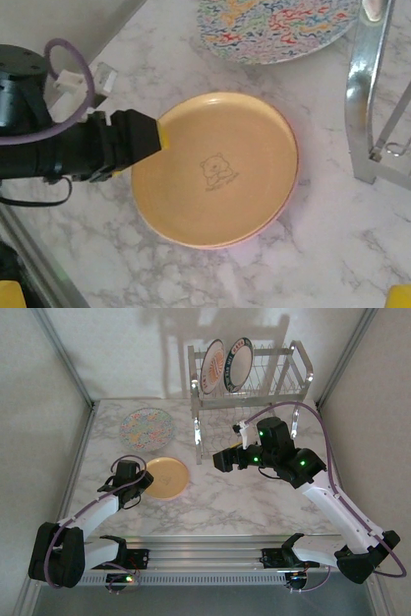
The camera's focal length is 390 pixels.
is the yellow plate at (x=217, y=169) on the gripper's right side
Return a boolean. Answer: true
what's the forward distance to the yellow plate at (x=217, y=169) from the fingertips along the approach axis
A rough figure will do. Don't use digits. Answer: fourteen inches
